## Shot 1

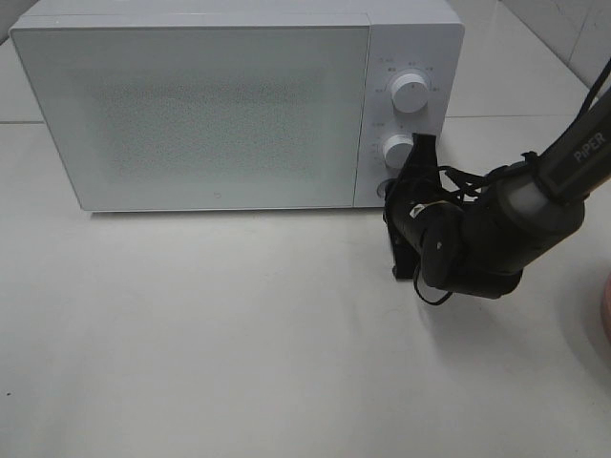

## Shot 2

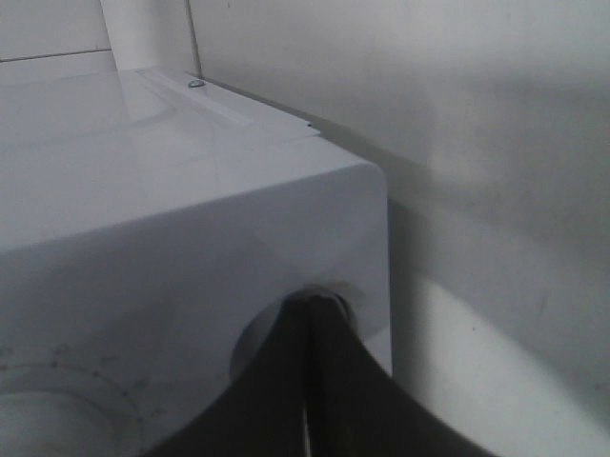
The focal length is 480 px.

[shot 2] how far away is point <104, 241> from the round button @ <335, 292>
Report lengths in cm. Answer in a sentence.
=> A straight line from the round button @ <335, 292> to point <104, 241> would be 5.6 centimeters long.
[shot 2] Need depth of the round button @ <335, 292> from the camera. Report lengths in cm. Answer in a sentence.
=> The range from the camera to the round button @ <335, 292> is 11.9 centimeters.
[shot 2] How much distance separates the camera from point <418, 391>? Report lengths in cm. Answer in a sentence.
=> The picture puts point <418, 391> at a depth of 15.9 centimeters.
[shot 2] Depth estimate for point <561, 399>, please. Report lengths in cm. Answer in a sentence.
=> From where the picture was taken, point <561, 399> is about 10.5 centimeters away.
